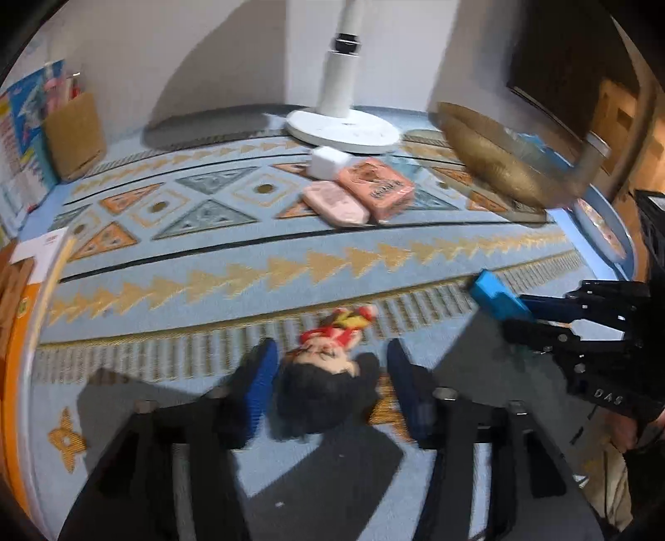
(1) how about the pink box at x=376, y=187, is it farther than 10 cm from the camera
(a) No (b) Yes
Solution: (b) Yes
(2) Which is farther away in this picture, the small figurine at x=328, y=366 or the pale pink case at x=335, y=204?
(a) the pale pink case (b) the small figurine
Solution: (a) the pale pink case
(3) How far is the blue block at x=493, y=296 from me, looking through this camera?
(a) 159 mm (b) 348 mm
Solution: (a) 159 mm
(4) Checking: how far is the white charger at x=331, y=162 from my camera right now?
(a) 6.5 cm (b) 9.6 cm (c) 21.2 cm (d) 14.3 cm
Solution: (c) 21.2 cm
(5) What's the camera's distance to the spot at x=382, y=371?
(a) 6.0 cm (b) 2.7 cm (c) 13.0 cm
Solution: (c) 13.0 cm
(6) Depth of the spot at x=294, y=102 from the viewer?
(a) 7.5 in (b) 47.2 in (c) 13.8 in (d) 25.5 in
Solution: (c) 13.8 in
